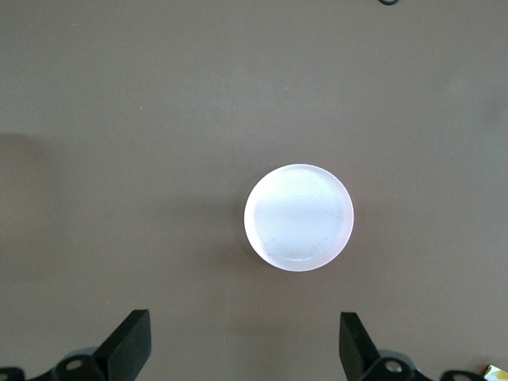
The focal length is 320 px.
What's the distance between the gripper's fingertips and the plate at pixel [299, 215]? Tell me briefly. Distance from the fingertips to the plate: 40.7 centimetres.
